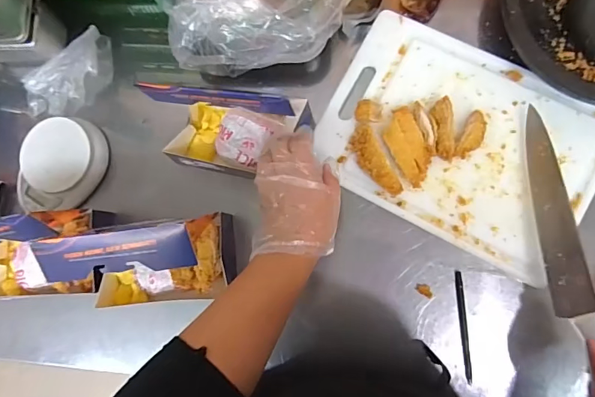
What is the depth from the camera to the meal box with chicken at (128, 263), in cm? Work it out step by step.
Opposite edges: (15, 280), (235, 250)
True size parallel to the image plane: about 26.8 cm
Size in the image = sqrt((235 - 15)^2 + (280 - 250)^2) = 222 px
Focal length: about 420 px
Distance from the camera = focal length * true size / size in the image = 420 * 26.8 / 222 = 50.7 cm
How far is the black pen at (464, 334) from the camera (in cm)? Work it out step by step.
Opposite edges: (457, 270), (469, 385)
True size parallel to the image plane: about 14.4 cm
Size in the image = sqrt((469 - 457)^2 + (385 - 270)^2) = 116 px
Distance from the camera = focal length * true size / size in the image = 420 * 14.4 / 116 = 52.1 cm
